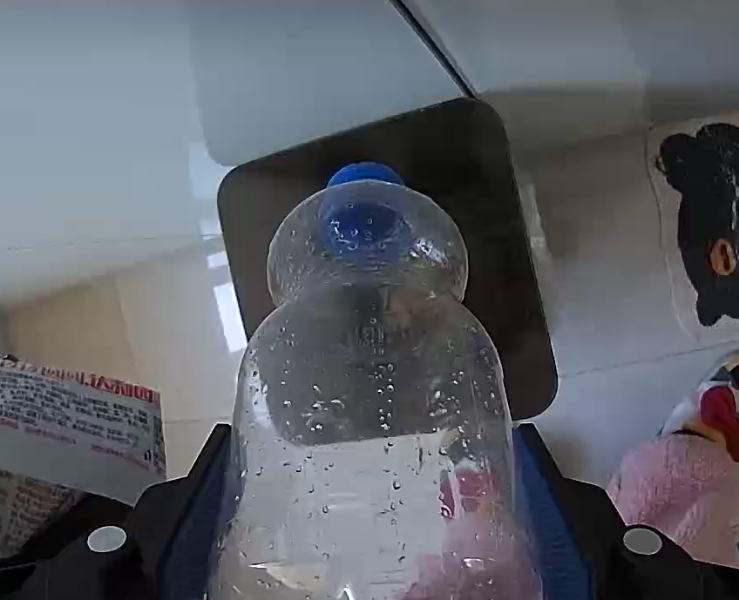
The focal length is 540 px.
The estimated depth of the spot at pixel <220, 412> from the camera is 34 inches.
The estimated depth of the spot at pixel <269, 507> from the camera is 3 inches.
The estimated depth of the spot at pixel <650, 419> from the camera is 24 inches.
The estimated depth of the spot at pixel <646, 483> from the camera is 18 inches.
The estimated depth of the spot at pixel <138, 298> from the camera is 35 inches.
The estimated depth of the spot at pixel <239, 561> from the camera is 3 inches.
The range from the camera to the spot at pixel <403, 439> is 3 inches.
